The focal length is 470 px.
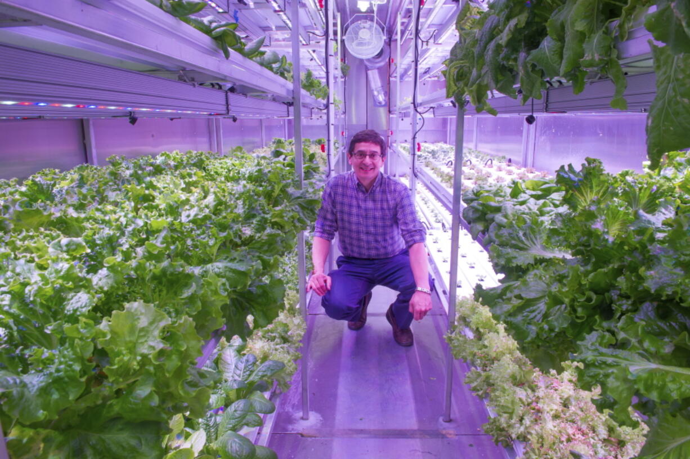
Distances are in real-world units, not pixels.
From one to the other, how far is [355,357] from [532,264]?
248 cm

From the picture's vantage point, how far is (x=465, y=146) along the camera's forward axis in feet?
28.7

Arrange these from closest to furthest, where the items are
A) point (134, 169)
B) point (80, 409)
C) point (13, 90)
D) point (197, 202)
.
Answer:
1. point (80, 409)
2. point (13, 90)
3. point (197, 202)
4. point (134, 169)

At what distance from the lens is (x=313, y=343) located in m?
4.05

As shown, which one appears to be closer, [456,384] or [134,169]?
[134,169]

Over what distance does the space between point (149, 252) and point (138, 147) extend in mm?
4494

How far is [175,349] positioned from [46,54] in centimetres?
78

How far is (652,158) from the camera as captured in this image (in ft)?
2.63

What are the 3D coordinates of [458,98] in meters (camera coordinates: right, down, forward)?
(0.55, -0.63, 2.24)

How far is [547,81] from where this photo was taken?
170 centimetres

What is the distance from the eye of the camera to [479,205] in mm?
2400

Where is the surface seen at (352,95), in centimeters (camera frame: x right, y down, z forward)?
(20, -350, 1216)

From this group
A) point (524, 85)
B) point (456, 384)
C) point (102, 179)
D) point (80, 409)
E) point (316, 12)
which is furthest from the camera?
point (316, 12)

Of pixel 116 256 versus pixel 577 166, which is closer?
pixel 116 256

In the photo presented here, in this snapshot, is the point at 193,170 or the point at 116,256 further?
the point at 193,170

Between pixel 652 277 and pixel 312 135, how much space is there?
40.6 ft

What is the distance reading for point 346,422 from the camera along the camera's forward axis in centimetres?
302

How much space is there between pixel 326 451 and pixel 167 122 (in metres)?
4.37

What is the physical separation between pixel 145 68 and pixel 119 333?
1758 mm

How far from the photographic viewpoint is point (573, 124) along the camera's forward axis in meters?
3.89

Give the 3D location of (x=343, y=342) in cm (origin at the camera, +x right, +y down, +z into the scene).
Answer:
(-2, 99, 407)

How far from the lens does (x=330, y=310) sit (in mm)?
3578

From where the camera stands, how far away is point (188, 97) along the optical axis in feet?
6.79
